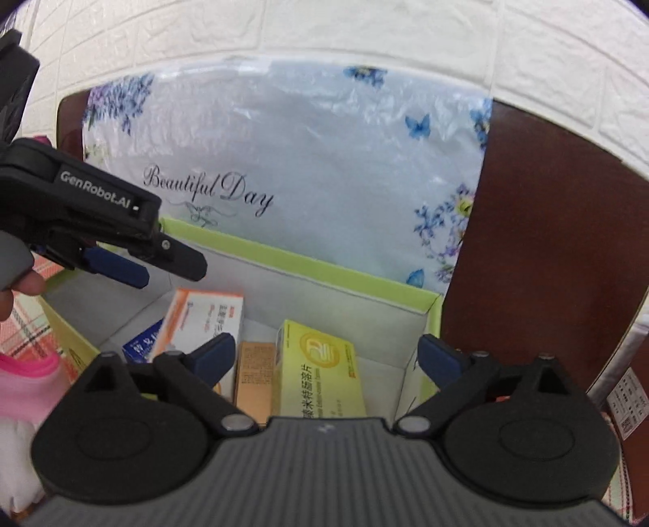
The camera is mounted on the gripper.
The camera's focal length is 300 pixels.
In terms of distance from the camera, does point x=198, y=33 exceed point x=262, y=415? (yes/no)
Yes
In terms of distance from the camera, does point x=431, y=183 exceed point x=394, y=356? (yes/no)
No
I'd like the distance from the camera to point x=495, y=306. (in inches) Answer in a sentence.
The depth of point x=495, y=306 is 8.7 inches.
